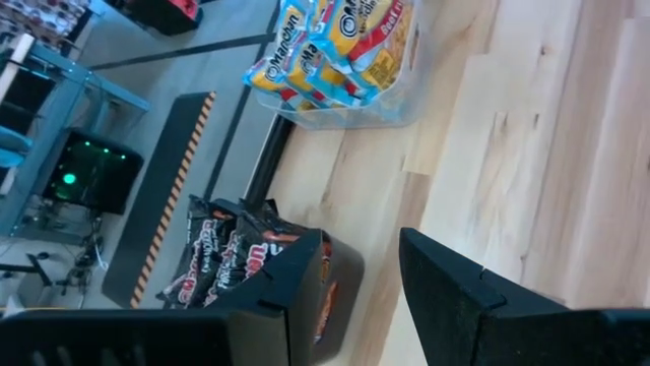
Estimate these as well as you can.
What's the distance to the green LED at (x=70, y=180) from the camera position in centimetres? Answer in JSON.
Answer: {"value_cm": 206}
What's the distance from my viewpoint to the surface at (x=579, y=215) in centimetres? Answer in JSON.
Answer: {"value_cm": 27}
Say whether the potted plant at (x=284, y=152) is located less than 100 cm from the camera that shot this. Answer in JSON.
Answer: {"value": null}
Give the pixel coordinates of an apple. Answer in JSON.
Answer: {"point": null}
